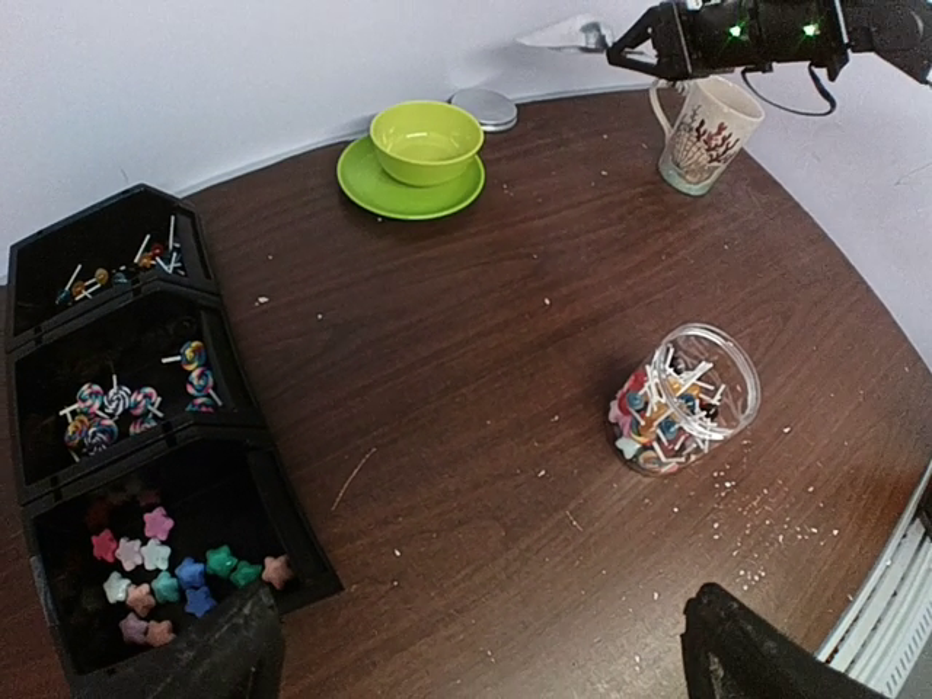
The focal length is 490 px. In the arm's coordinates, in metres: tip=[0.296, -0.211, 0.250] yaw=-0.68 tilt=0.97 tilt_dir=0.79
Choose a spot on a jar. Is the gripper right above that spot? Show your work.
Jar: at (685, 408)
Spot straight below the gripper: (427, 625)
Gap right in the image ≈ 0.163 m
Gap up in the image ≈ 0.136 m
Image right, in the arm's axes = (cos(yaw), sin(yaw)) = (cos(-0.68), sin(-0.68)) = (0.778, -0.629)
Image up, in the arm's axes = (-sin(yaw), cos(yaw)) = (0.629, 0.778)
Move = gap right · image right + gap up · image up = 0.163 · (0.778, -0.629) + 0.136 · (0.629, 0.778) = (0.212, 0.003) m
Goal = tip + move = (0.296, -0.211) + (0.212, 0.003) = (0.508, -0.208) m
Distance to move = √(0.212² + 0.003²) = 0.212 m
Lined up (within 0.02 m)? 0.212 ≥ 0.02, so no
